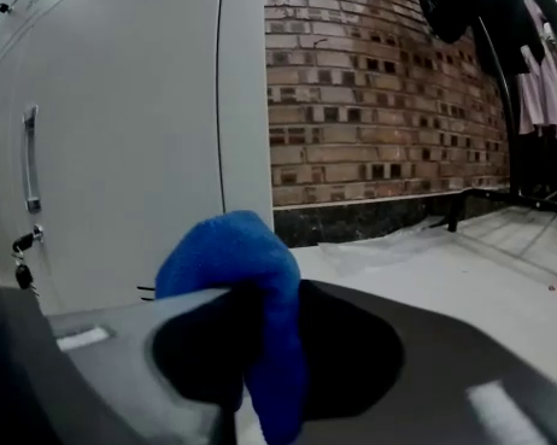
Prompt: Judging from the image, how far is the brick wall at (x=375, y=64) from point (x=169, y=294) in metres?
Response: 0.745 metres

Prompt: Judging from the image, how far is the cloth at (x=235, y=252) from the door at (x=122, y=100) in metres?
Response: 0.128 metres

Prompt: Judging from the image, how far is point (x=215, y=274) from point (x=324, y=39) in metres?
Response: 0.688 metres

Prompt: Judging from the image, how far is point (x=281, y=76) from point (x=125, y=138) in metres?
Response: 0.511 metres

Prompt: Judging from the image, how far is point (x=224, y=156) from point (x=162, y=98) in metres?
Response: 0.058 metres

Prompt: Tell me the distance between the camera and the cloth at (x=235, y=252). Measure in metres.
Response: 0.090 metres

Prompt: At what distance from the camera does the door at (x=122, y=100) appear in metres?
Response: 0.083 metres

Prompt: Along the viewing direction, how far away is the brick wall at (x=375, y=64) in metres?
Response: 0.417 metres

